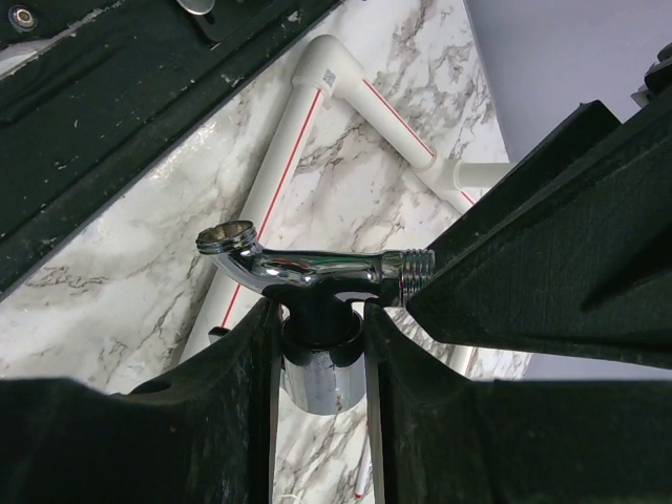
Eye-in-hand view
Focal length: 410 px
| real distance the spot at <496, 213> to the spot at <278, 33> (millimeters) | 269 |
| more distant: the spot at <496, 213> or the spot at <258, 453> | spot at <496, 213> |
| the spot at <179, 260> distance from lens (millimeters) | 291 |
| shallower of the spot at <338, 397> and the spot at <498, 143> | spot at <338, 397> |
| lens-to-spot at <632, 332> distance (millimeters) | 80 |
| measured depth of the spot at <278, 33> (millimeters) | 326 |
